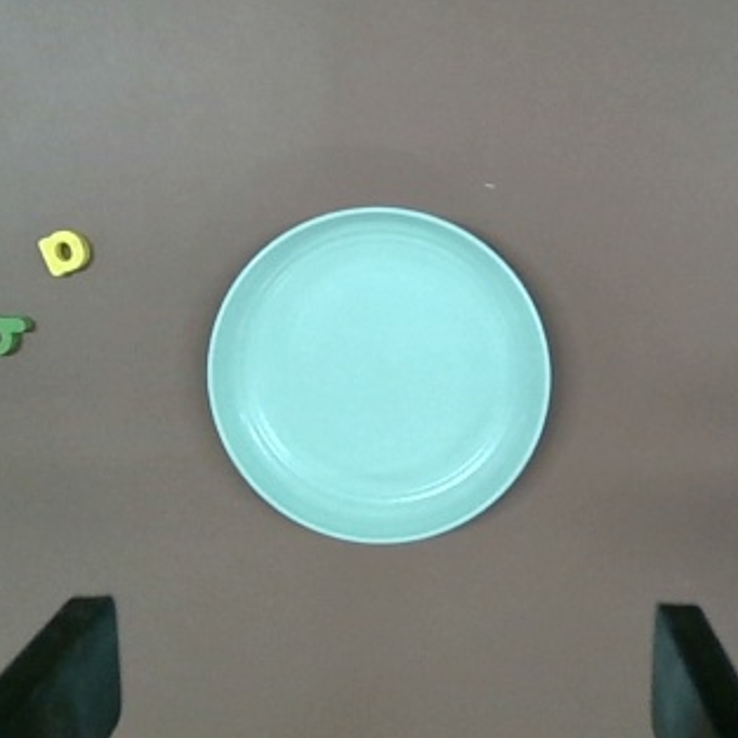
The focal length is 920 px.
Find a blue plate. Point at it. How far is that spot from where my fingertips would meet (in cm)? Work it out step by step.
Where the fingertips would meet: pixel (393, 623), depth ~ 16.4 cm
Blue plate: pixel (378, 357), depth ~ 54.6 cm
Ahead = object depth - fingertip depth = 54.6 - 16.4 = 38.2 cm
Right of the fingertips ~ -3.4 cm
Down from the fingertips ~ -2.1 cm
Distance = sqrt(ahead**2 + right**2 + down**2) = sqrt(38.2**2 + (-3.4)**2 + (-2.1)**2) = 38.4 cm
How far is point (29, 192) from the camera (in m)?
0.548
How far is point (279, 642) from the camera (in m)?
0.577
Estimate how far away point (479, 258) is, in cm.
52.3
